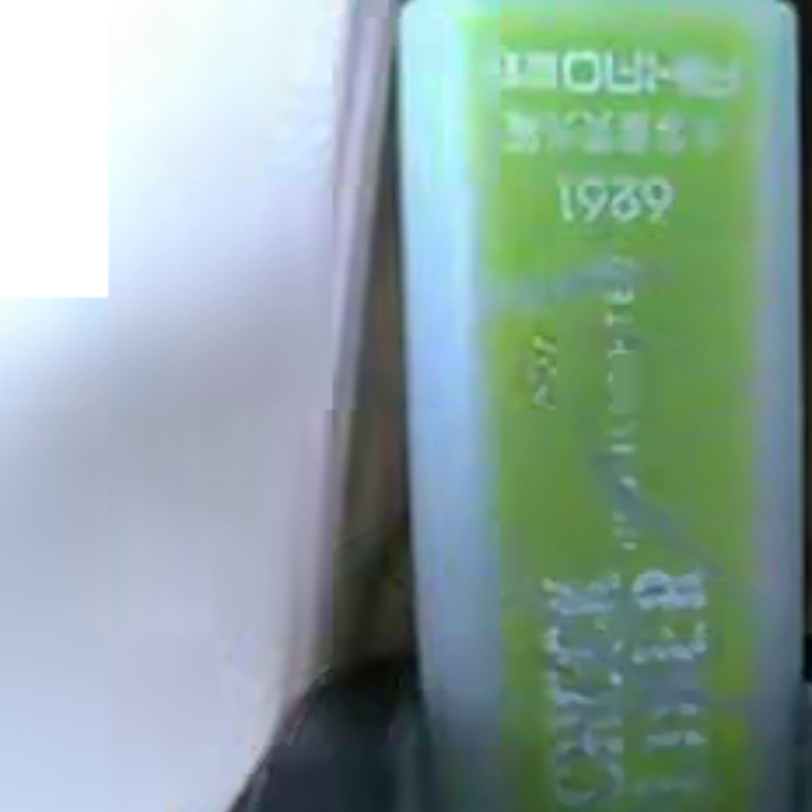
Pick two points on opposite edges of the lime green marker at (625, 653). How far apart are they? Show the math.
Physical size ≈ 2.4 cm
Opposite edges: (418, 657), (800, 651)
Size in pixels = √((800 - 418)² + (657 - 651)²) = 382 px
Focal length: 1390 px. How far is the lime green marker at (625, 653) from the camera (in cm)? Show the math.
Depth = focal length × physical size / size in pixels = 1390 × 2.4 / 382 = 8.7 cm
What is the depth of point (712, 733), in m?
0.088
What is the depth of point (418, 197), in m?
0.087
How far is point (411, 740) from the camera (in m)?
0.082
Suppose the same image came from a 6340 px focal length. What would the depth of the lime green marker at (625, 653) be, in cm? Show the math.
Depth = focal length × physical size / size in pixels = 6340 × 2.4 / 382 = 39.8 cm
